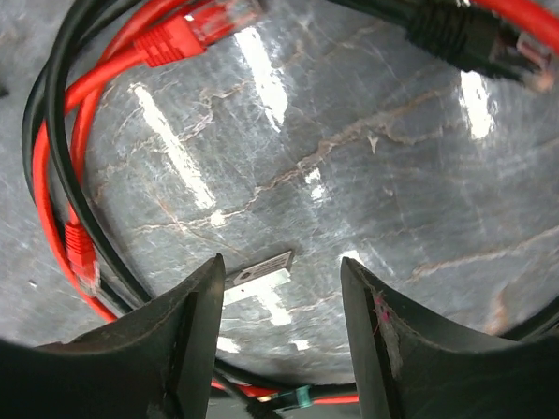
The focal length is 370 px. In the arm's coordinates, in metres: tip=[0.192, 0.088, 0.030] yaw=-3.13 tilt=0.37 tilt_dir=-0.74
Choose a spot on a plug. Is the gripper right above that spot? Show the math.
Plug: pixel (192, 31)
Going straight down, the gripper lands at: (296, 232)
Error right in the picture: about -0.031 m
Error up in the picture: about 0.084 m
Picture right, in the arm's axes = (cos(yaw), sin(yaw)) = (cos(-3.13), sin(-3.13)) = (-1.000, -0.012)
Picture up, in the arm's axes = (-sin(yaw), cos(yaw)) = (0.012, -1.000)
Move = error right * picture right + error up * picture up = -0.031 * (-1.000, -0.012) + 0.084 * (0.012, -1.000) = (0.032, -0.084) m
New position = tip + move = (0.192, 0.088) + (0.032, -0.084) = (0.224, 0.004) m
Distance to move = sqrt(0.032^2 + (-0.084)^2) = 0.090 m
Lined up (within 0.02 m)? 0.090 >= 0.02, so no
